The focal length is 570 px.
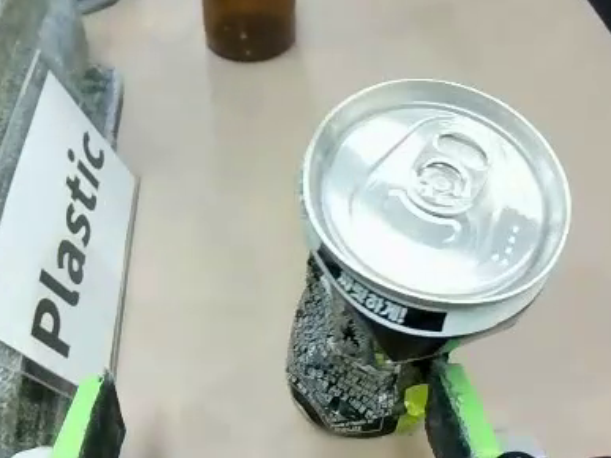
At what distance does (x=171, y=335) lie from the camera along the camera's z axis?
0.731 ft

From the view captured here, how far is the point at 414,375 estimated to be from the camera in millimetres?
167

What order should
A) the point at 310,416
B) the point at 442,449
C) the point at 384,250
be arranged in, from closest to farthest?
the point at 384,250 → the point at 442,449 → the point at 310,416

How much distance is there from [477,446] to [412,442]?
0.350ft

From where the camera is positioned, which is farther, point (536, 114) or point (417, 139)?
point (536, 114)

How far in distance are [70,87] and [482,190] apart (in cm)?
17.9

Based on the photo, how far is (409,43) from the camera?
0.338m

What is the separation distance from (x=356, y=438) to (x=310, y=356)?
4.8 centimetres

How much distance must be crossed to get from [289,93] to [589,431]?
22.3cm

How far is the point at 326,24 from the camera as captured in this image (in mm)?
343

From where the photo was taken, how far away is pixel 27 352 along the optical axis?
16.2 centimetres

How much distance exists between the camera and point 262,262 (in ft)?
0.803

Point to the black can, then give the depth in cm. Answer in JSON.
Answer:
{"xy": [414, 253], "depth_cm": 10.0}

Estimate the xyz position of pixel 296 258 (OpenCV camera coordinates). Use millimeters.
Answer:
(-4, 13, 247)

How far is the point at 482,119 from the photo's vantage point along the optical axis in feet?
0.378

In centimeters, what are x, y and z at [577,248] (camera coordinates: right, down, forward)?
(13.3, 0.9, 25.9)

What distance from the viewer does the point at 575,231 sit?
26.5 cm

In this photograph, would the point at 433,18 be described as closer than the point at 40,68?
No
